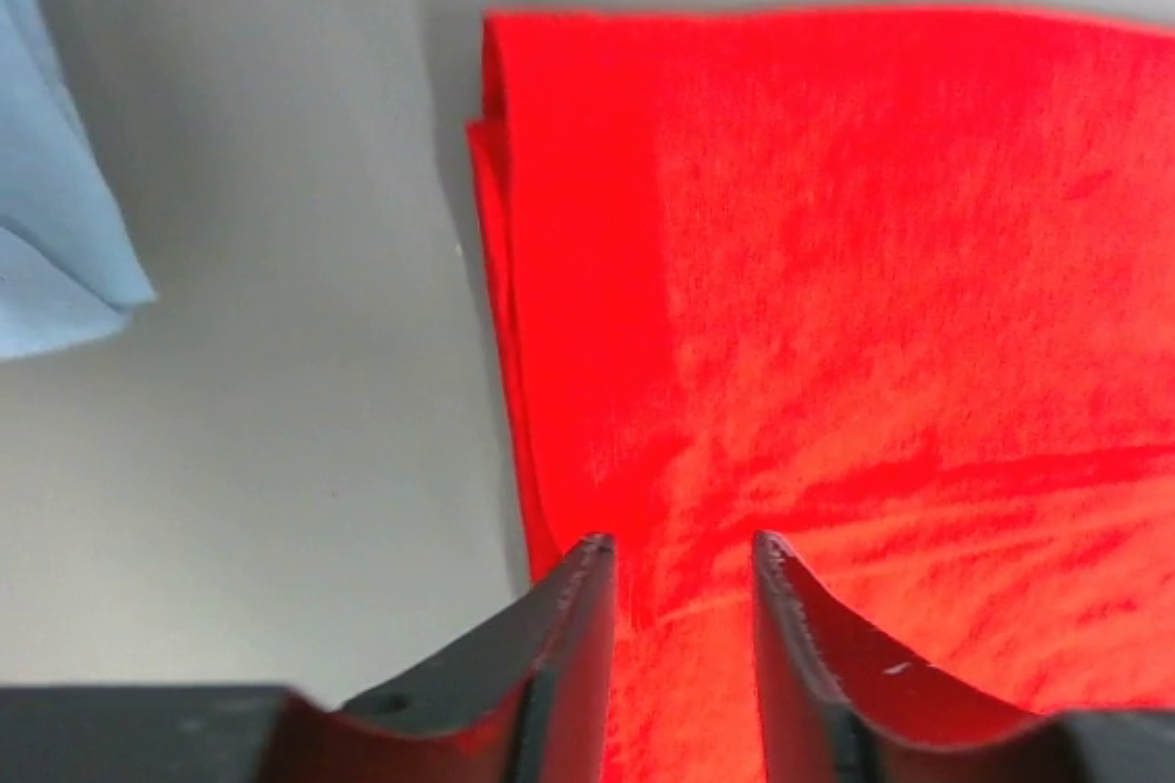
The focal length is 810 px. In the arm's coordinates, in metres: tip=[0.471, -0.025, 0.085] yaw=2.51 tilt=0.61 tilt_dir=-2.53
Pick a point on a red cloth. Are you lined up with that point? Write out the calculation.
Red cloth: pixel (939, 295)
Going straight down, the gripper lands at: (630, 453)
Gap right in the picture: about 0.082 m
Gap up in the picture: about 0.037 m
Picture right, in the arm's axes = (cos(yaw), sin(yaw)) = (cos(2.51), sin(2.51)) = (-0.807, 0.590)
Picture up, in the arm's axes = (-sin(yaw), cos(yaw)) = (-0.590, -0.807)
Move = gap right * picture right + gap up * picture up = 0.082 * (-0.807, 0.590) + 0.037 * (-0.590, -0.807) = (-0.088, 0.019) m
New position = tip + move = (0.471, -0.025) + (-0.088, 0.019) = (0.383, -0.006) m
Length of the move = sqrt((-0.088)^2 + 0.019^2) = 0.090 m
Lined up (within 0.02 m)? 0.090 >= 0.02, so no
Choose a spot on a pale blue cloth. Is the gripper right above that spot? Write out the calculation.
Pale blue cloth: pixel (71, 275)
Going straight down, the gripper lands at: (630, 453)
Gap right in the picture: about -0.105 m
Gap up in the picture: about 0.050 m
Picture right, in the arm's axes = (cos(yaw), sin(yaw)) = (cos(2.51), sin(2.51)) = (-0.807, 0.590)
Picture up, in the arm's axes = (-sin(yaw), cos(yaw)) = (-0.590, -0.807)
Move = gap right * picture right + gap up * picture up = -0.105 * (-0.807, 0.590) + 0.050 * (-0.590, -0.807) = (0.055, -0.102) m
New position = tip + move = (0.471, -0.025) + (0.055, -0.102) = (0.526, -0.127) m
Length of the move = sqrt(0.055^2 + (-0.102)^2) = 0.116 m
Lined up (within 0.02 m)? 0.116 >= 0.02, so no
